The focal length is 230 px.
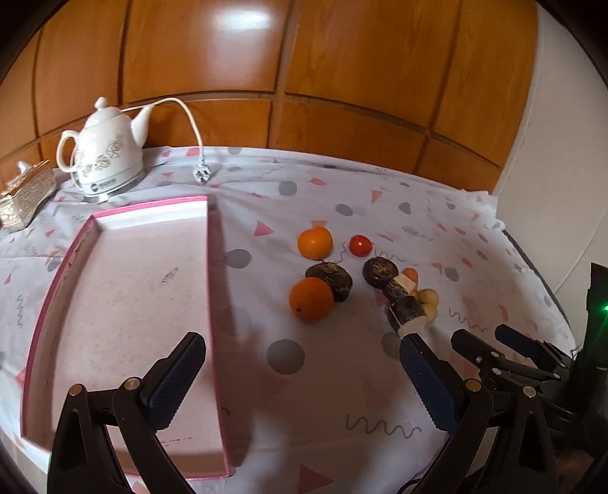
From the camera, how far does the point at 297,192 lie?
1.236ft

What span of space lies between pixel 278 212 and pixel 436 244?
275 millimetres

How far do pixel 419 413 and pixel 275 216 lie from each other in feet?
0.953

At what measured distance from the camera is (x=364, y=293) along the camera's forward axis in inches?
9.74

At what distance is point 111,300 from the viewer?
0.572ft

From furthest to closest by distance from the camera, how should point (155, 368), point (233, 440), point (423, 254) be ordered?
point (423, 254) > point (233, 440) > point (155, 368)

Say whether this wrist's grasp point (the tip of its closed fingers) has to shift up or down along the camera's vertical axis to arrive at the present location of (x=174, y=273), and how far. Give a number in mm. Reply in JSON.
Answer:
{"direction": "up", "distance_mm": 26}

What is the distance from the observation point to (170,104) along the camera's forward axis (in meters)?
0.360

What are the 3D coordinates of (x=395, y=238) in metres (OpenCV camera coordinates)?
(0.146, -0.040, 0.344)

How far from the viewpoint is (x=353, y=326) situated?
212 mm

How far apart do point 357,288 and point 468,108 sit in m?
0.613

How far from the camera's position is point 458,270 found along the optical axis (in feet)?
1.028

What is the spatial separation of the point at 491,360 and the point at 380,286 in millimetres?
152

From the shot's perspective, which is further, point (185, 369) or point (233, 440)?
point (233, 440)

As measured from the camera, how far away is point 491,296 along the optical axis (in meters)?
0.282

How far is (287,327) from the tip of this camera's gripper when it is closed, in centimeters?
7.2

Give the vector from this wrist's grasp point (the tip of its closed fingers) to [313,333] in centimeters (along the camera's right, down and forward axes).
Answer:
(1.0, 2.6, 6.8)

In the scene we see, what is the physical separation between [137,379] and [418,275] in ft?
1.033

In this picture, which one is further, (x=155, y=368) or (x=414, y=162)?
(x=414, y=162)

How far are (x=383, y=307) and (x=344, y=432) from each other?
0.453 ft

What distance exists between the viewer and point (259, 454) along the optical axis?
0.385ft

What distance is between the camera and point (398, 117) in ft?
1.447

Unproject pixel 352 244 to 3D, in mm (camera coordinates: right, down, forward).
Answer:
(63, -26, 291)

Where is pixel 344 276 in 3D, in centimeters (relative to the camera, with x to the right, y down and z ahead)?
(4.1, 1.2, 22.7)

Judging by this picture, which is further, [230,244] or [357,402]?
[230,244]

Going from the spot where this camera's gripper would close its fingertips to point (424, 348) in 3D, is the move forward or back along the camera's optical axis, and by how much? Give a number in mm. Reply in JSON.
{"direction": "back", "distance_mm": 44}

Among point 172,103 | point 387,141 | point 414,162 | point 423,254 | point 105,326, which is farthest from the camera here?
point 414,162
